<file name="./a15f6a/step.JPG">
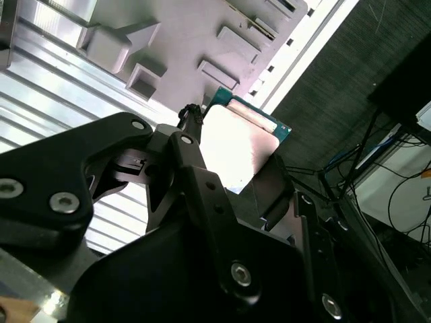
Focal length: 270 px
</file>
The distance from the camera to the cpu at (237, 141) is 15 centimeters.
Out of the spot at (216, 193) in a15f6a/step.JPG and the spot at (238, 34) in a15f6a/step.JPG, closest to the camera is the spot at (216, 193) in a15f6a/step.JPG.
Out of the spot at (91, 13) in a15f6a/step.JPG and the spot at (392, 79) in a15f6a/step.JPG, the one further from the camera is the spot at (392, 79) in a15f6a/step.JPG.
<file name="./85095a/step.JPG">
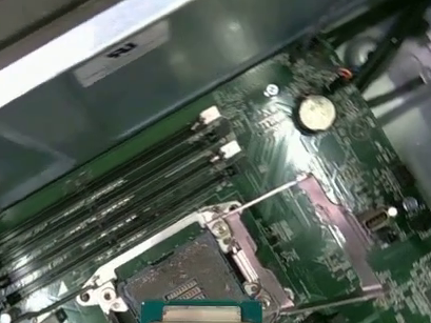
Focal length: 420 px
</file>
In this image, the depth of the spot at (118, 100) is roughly 16 centimeters.
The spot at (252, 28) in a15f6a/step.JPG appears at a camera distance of 31 centimeters.
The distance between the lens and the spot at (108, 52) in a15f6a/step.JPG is 22 centimeters.
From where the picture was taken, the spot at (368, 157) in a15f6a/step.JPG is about 111 centimeters away.
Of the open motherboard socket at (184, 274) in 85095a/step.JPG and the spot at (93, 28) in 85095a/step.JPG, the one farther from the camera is the open motherboard socket at (184, 274) in 85095a/step.JPG.
